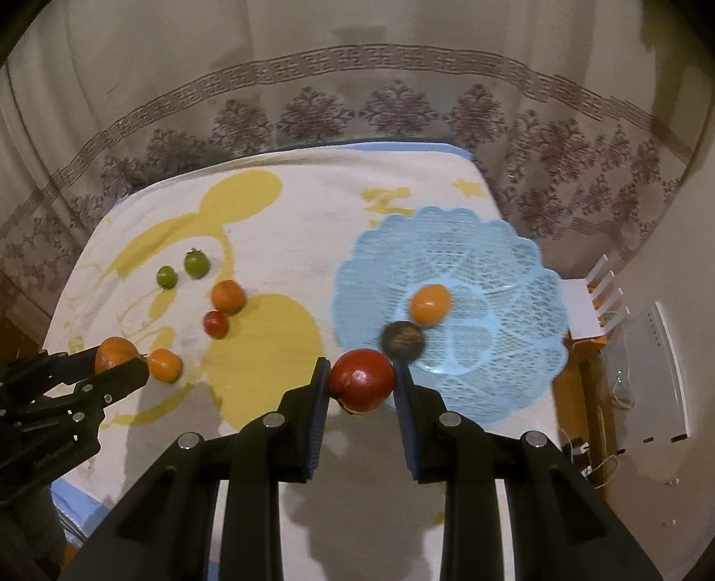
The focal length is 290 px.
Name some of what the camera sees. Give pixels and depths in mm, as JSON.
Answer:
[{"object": "small orange fruit", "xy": [431, 304], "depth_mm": 250}, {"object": "small red tomato", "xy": [215, 323], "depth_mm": 278}, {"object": "dark round fruit", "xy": [402, 337], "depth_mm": 239}, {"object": "light blue lattice basket", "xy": [501, 271], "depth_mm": 276}, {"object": "patterned curtain", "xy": [362, 108], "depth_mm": 454}, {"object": "white router", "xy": [589, 311], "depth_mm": 711}]

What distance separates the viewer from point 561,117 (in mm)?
342

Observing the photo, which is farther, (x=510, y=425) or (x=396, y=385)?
(x=510, y=425)

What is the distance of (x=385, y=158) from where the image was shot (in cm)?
40.8

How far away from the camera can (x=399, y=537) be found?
0.554ft

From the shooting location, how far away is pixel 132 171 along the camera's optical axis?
1.610 ft

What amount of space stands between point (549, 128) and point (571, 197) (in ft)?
0.51

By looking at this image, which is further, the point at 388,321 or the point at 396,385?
the point at 388,321

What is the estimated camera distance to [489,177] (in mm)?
533

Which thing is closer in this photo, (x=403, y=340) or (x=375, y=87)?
(x=403, y=340)

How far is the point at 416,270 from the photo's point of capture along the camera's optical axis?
0.30m

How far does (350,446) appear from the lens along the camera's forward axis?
0.22 metres

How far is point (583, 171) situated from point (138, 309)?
2.594 ft

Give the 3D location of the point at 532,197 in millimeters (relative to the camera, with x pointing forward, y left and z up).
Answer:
(510, -379, 203)

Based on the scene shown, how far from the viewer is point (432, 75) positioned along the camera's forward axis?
1.214 feet

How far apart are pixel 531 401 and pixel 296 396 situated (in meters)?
0.18

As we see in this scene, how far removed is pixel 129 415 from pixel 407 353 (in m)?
0.34

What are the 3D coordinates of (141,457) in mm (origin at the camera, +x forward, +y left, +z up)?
(213, 248, -189)
